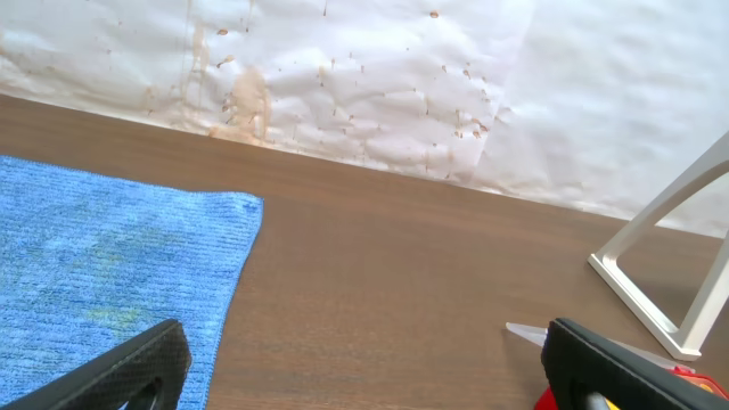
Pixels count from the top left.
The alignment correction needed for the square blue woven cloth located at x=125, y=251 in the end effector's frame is 22.6 cm left and 11.3 cm down.
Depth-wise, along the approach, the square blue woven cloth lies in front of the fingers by 19.9 cm.
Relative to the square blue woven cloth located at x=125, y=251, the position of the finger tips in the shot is lower.
